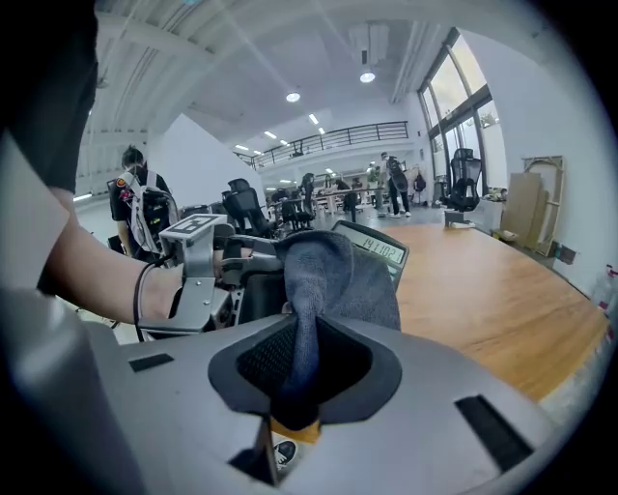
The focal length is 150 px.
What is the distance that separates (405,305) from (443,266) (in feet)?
0.784

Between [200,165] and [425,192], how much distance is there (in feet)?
21.158

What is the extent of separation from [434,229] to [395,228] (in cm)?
22.9

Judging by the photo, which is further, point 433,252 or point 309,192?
point 309,192

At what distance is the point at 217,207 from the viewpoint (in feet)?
9.433

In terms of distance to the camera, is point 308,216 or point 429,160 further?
point 429,160

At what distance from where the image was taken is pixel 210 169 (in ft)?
9.438

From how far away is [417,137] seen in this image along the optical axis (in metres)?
3.862

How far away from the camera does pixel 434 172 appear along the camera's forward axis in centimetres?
366.2

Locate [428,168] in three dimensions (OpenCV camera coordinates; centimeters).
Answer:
(389.3, -250.0, 370.0)

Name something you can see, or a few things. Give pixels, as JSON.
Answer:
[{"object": "calculator", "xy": [375, 249]}, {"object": "cloth", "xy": [328, 279]}]

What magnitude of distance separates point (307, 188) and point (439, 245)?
2.390 m

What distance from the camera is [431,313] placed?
231 millimetres

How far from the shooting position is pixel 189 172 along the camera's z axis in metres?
2.278

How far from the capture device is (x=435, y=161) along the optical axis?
11.311 feet

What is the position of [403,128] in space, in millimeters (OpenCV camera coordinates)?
(3720, -4652, 4302)

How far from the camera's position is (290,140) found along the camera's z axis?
5539mm
